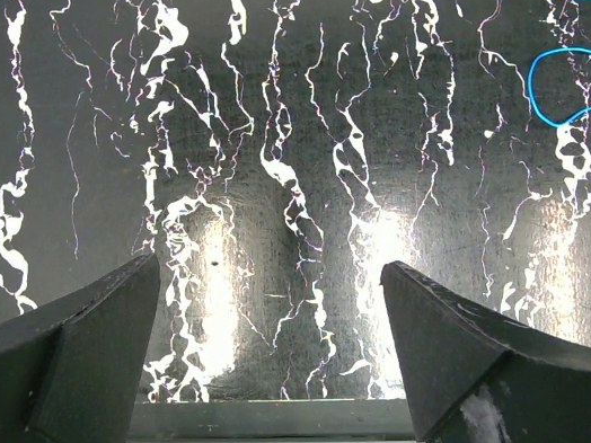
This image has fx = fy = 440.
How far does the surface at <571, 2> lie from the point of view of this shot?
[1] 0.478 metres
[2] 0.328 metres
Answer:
[2]
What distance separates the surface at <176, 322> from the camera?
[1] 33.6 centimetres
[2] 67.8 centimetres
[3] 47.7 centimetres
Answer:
[1]
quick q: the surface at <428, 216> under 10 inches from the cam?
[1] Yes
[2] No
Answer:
[2]
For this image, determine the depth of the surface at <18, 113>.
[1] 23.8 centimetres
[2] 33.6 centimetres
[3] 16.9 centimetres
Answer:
[2]
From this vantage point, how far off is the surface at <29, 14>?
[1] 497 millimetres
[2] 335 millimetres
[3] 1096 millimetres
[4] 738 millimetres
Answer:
[2]
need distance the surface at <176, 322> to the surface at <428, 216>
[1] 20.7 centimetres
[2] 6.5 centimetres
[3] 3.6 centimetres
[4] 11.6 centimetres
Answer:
[1]
